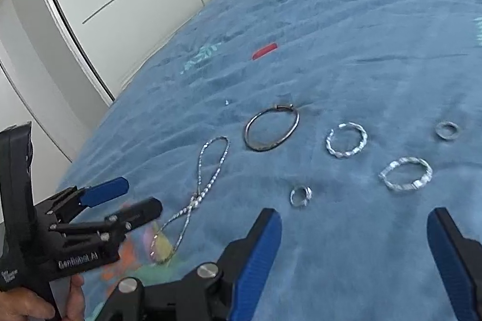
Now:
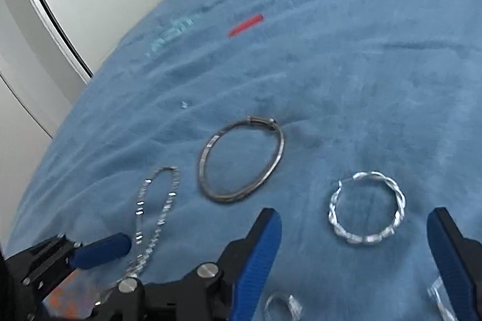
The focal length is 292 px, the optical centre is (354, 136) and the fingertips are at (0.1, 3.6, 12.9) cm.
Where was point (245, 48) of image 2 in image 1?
[267, 66]
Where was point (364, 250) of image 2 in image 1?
[345, 159]
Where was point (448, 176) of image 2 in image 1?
[389, 121]
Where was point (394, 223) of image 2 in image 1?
[360, 146]
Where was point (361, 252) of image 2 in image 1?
[344, 160]
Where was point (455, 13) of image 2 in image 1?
[405, 37]
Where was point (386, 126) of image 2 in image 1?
[357, 101]
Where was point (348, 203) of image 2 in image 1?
[336, 139]
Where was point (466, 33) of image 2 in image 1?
[410, 48]
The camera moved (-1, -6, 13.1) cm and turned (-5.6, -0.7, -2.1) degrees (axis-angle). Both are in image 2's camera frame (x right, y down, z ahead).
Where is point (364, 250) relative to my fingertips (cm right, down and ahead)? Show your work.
Match in image 1: (345, 159)
Lens distortion: small
Corrected for the turn = (345, 159) rotated by (5.6, 0.7, 2.1) degrees = (348, 130)
Shift in y = 130 - 250 = -120 px
Pixels from centre = 130 - 136 = -6 px
Depth = (focal length * move down - pixels from centre * move ahead) / shift = (292 * (-6) - (-6) * 13.1) / (-120) = (-1752 - (-78.6)) / (-120) = -1673.4 / (-120) = 13.9 cm
Right of the camera ≈ 0.5 cm
Down from the camera ≈ 5.8 cm
Offset = (right, down, depth) - fingertips = (0.5, 5.8, 13.9) - (0.1, 3.6, 12.9) = (0.4, 2.2, 1.0) cm
Between the fingers? no
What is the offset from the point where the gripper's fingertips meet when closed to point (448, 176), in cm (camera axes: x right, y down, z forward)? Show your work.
Match in image 1: (389, 121)
Lens distortion: small
Corrected for the turn = (389, 121) rotated by (5.6, 0.7, 2.1) degrees = (394, 93)
Shift in y = 93 - 176 = -83 px
Pixels from centre = 93 - 136 = -43 px
Depth = (focal length * move down - pixels from centre * move ahead) / shift = (292 * (-6) - (-43) * 13.1) / (-83) = (-1752 - (-563.3)) / (-83) = -1188.7 / (-83) = 14.3 cm
Right of the camera ≈ 4.8 cm
Down from the camera ≈ 2.1 cm
Offset = (right, down, depth) - fingertips = (4.8, 2.1, 14.3) - (0.1, 3.6, 12.9) = (4.7, -1.5, 1.4) cm
Between the fingers? no
